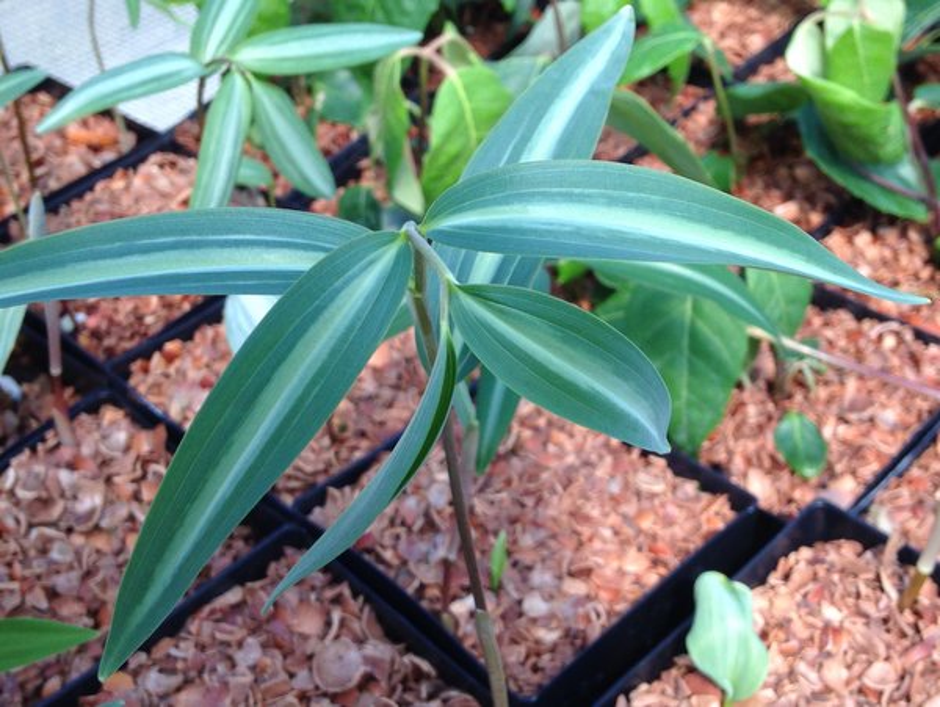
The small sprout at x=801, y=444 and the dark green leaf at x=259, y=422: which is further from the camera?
the small sprout
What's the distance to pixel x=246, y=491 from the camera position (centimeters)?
31.2 cm
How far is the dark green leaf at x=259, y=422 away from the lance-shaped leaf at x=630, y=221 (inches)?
3.3 in
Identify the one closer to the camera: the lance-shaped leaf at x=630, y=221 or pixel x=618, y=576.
the lance-shaped leaf at x=630, y=221
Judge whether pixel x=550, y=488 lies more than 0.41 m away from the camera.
yes
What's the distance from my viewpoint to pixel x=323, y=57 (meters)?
0.507 m
